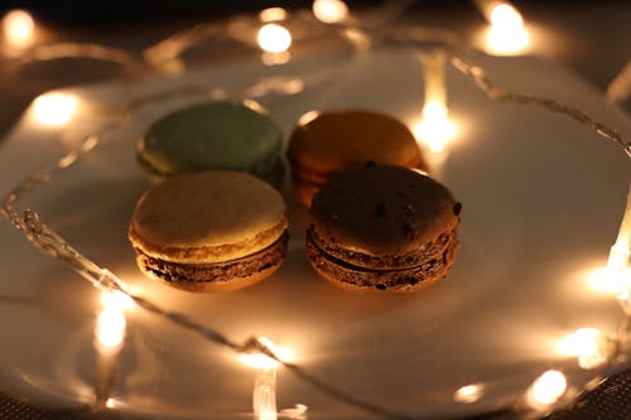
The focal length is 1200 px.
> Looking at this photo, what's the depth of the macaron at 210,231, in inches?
13.3 in
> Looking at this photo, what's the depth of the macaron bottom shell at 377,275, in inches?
13.2 in
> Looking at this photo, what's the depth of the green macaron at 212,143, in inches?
14.9 in
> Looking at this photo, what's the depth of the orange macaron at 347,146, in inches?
14.8 in
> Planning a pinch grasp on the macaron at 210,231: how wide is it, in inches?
1.8 in
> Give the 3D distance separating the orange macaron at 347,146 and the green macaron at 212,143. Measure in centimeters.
4.3 cm
